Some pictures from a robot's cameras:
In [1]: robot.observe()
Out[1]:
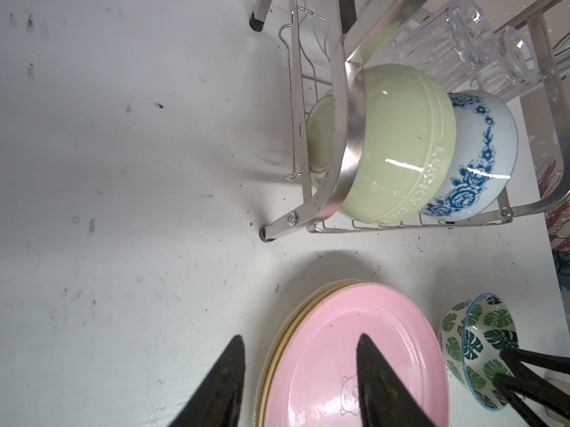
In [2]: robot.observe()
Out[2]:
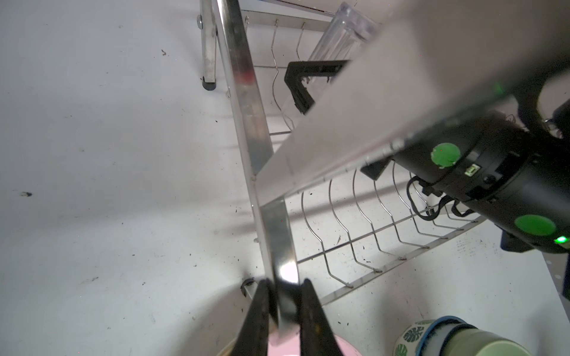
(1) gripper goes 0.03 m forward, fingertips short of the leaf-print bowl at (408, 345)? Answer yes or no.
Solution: Yes
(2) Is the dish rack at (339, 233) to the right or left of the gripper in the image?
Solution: right
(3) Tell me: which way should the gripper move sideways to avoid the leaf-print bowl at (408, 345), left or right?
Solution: left
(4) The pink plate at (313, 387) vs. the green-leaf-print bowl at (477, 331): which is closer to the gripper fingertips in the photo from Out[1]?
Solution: pink plate
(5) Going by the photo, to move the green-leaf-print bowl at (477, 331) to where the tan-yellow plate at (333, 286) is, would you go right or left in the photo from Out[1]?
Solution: left
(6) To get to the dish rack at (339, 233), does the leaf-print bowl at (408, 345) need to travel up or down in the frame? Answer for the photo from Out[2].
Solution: up
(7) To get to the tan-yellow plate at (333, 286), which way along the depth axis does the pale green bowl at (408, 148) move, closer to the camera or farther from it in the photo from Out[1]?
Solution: farther
